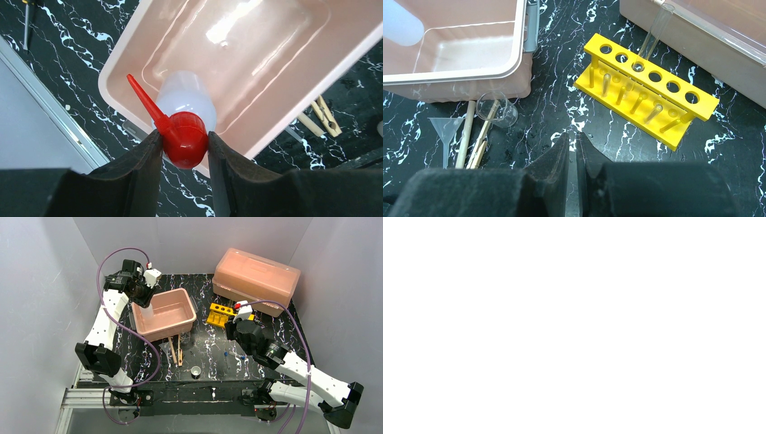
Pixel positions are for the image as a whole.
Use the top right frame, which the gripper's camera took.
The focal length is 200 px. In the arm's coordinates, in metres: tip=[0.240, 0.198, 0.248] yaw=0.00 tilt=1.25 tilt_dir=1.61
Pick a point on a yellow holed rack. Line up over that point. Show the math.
Yellow holed rack: pixel (664, 81)
Spot straight below the gripper: (582, 165)
Offset right in the image ≈ 0.140 m
Offset up in the image ≈ 0.117 m
Image right, in the arm's axes = (cos(yaw), sin(yaw)) = (cos(0.00), sin(0.00)) = (1.000, 0.000)
Image up, in the arm's axes = (-sin(yaw), cos(yaw)) = (0.000, 1.000)
Move = offset right × image right + offset up × image up = 0.140 × (1.000, 0.000) + 0.117 × (0.000, 1.000) = (0.140, 0.117) m
Target = tip + move = (0.240, 0.198) + (0.140, 0.117) = (0.380, 0.315) m
Length of the move = √(0.140² + 0.117²) = 0.182 m
Lined up already (within 0.02 m)? 0.182 ≥ 0.02, so no
